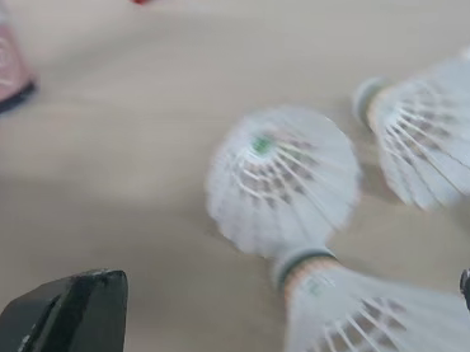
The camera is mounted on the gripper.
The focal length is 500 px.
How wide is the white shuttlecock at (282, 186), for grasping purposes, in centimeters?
7.3
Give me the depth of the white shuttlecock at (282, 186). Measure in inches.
9.0
